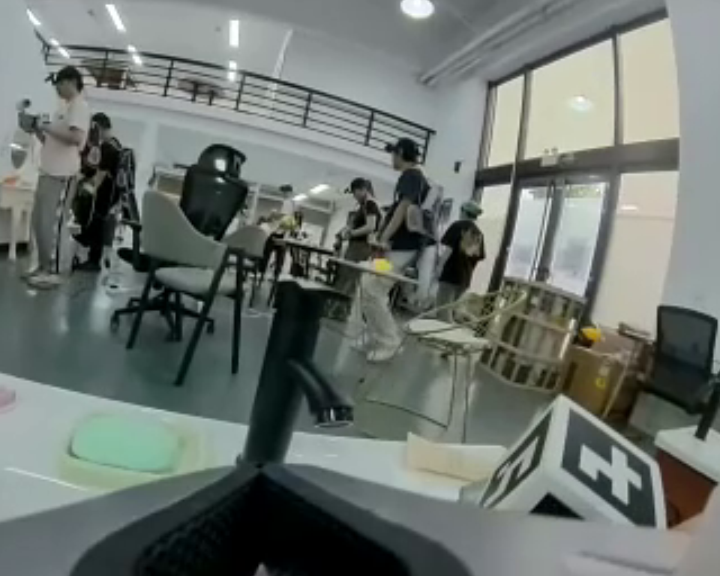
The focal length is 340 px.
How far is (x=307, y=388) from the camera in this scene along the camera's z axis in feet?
0.697

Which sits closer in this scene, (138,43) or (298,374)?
(298,374)

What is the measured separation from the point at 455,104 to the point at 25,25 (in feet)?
22.241

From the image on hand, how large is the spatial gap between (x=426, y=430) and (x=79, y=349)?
170.1 cm

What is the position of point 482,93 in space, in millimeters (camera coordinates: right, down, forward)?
(2351, -3436, 5829)

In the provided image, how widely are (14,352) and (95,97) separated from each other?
5.601m

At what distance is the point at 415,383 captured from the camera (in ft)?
7.470

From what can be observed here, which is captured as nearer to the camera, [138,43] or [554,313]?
[554,313]

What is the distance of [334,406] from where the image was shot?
19.1 cm

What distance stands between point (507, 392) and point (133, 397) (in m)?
2.630

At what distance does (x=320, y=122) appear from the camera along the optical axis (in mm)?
5817

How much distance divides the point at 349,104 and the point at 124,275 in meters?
5.298

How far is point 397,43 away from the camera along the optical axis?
5935 mm

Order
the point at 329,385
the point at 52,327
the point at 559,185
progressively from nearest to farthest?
the point at 329,385 < the point at 52,327 < the point at 559,185

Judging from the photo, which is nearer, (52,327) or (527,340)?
(52,327)

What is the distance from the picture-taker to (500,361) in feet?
10.186

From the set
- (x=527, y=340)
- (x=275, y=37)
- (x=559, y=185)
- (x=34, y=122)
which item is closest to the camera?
(x=34, y=122)

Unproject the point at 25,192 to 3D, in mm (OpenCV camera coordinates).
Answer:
(-3021, -965, 2099)

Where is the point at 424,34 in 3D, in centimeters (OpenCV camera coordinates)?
(150.1, -483.1, 593.6)

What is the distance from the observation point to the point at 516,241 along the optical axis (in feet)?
16.378

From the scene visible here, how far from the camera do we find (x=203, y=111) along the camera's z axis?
487.2 cm

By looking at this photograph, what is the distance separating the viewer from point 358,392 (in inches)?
71.93

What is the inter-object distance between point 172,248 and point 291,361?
3.861 ft
